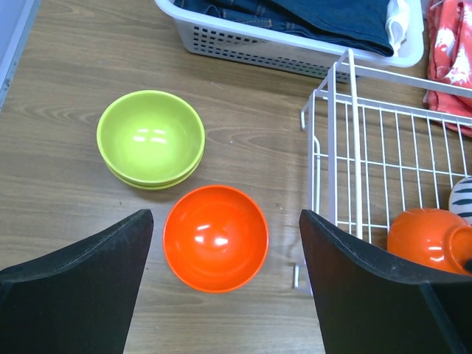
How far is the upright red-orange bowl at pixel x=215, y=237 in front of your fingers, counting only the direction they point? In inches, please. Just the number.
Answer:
3.2
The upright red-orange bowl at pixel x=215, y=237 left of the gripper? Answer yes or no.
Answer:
yes
